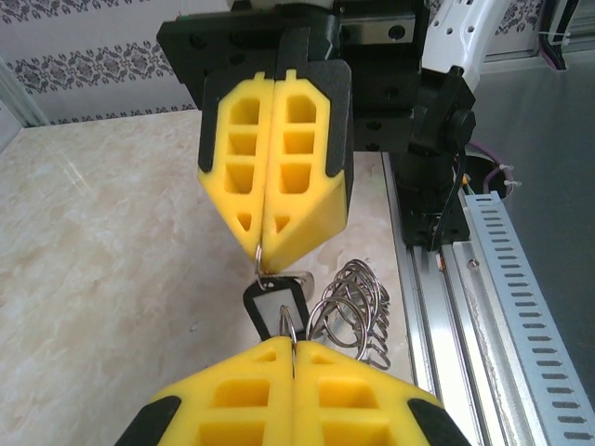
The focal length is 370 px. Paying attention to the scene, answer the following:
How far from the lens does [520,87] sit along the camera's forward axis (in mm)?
566

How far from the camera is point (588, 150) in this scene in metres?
0.458

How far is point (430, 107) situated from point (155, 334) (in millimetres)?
359

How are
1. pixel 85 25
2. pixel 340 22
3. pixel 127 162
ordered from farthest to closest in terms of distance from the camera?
pixel 85 25
pixel 127 162
pixel 340 22

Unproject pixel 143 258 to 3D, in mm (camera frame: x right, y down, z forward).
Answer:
(-186, 41, 459)

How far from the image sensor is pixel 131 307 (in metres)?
0.413

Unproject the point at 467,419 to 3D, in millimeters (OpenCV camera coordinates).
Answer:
(141, 155, 290)

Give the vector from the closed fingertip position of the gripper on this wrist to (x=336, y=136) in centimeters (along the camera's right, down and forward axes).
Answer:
(1.3, -6.3, 2.3)

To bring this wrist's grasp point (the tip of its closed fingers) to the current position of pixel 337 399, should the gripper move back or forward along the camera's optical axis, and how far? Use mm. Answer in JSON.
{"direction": "back", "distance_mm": 19}

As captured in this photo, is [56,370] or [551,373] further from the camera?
[56,370]

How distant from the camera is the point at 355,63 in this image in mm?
147

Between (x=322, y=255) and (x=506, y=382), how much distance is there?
21.0 centimetres

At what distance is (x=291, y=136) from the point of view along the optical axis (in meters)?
0.121

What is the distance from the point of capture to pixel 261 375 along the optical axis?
0.073 m

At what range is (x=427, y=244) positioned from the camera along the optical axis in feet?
1.310

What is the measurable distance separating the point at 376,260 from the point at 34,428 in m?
0.372

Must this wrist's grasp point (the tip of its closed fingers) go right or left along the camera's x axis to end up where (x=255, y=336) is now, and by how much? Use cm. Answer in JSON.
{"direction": "left", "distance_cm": 3.7}

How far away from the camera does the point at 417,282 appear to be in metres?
0.382

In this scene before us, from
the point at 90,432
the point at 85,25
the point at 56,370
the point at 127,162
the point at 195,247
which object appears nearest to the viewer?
the point at 90,432

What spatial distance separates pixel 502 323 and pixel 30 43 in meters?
0.893

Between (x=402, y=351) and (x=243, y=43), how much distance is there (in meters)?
0.294

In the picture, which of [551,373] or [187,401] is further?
[551,373]

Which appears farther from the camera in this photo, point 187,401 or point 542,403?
point 542,403

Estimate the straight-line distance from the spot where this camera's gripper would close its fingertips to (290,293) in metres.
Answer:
0.037

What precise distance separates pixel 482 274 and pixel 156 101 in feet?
2.258

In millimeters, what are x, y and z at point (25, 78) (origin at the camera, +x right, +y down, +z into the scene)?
(-547, -304, 744)

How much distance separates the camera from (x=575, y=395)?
0.288 meters
